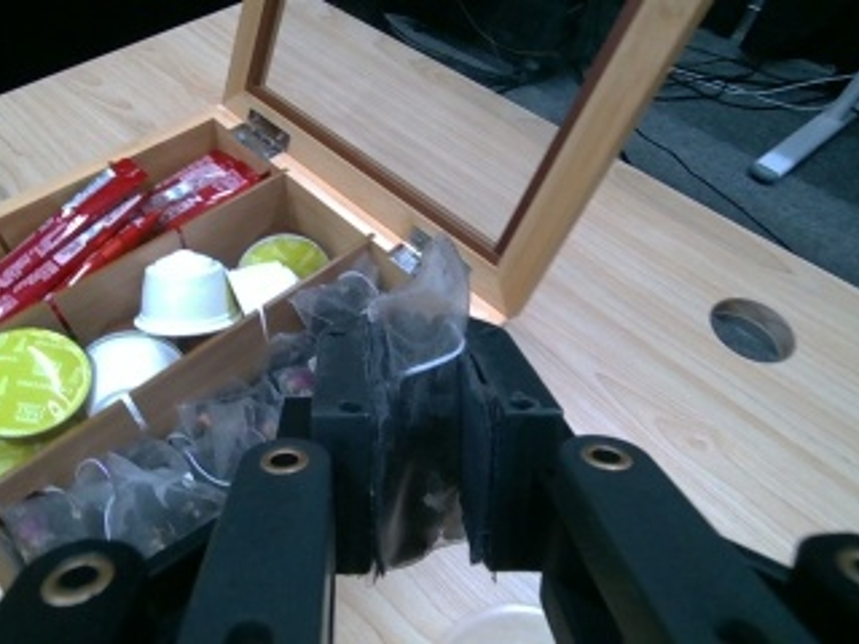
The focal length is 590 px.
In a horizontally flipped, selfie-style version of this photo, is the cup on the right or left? right
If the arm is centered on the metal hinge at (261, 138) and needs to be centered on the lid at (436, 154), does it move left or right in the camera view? right
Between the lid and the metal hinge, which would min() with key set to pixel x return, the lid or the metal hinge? the metal hinge
